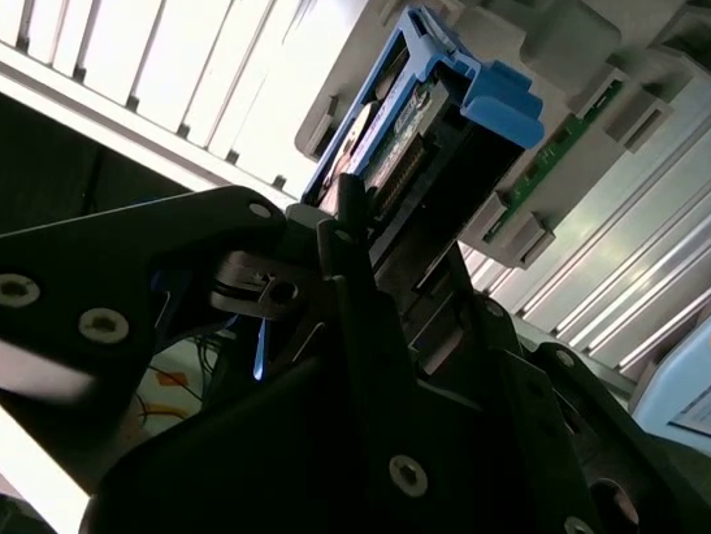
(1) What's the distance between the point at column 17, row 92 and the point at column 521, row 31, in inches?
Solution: 13.8 in
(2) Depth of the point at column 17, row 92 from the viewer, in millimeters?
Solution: 362 mm
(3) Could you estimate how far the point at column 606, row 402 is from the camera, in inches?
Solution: 4.4 in
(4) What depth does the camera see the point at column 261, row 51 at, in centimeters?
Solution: 34.5 cm
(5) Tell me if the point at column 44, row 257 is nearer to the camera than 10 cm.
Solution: Yep
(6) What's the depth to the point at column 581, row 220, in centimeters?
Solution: 40.2 cm
